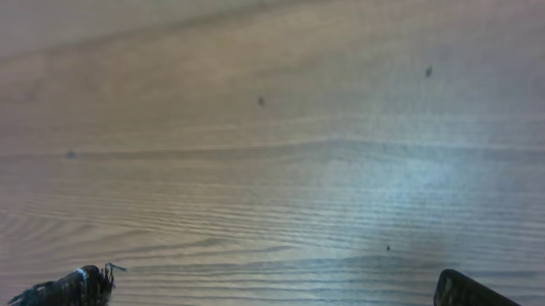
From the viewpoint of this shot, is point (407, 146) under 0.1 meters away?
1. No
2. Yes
1
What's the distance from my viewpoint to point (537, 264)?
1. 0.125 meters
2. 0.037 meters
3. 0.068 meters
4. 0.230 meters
4
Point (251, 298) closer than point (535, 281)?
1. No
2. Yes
1
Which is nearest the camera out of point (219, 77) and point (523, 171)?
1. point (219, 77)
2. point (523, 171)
2
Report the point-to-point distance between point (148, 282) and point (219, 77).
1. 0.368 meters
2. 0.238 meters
2
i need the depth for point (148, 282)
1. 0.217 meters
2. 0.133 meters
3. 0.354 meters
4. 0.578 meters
3
